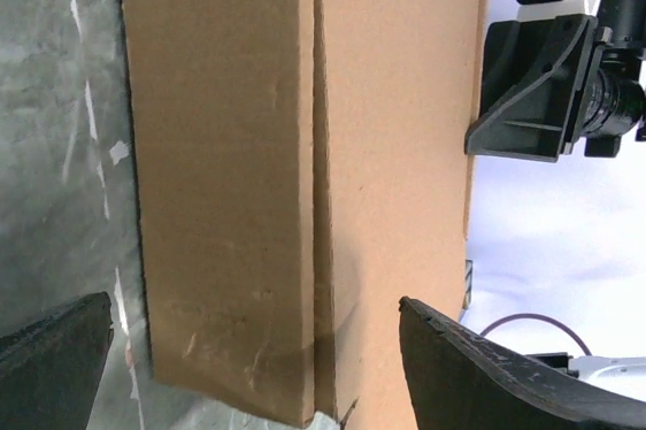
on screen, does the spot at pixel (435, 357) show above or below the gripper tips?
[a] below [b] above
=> a
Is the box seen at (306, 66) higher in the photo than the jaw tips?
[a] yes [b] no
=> a
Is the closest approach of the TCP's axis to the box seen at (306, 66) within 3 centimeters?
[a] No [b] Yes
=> a
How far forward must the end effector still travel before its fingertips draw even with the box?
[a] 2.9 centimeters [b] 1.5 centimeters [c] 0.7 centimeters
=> a
